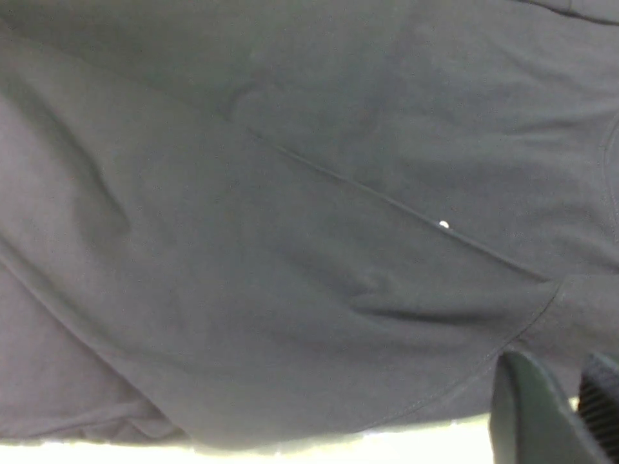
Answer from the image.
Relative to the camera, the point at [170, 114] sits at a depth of 39 centimetres.
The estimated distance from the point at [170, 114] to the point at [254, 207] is 9 centimetres.
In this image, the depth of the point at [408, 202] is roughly 37 centimetres.
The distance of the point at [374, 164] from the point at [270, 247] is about 9 centimetres.
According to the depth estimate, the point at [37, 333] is 36 centimetres from the camera.
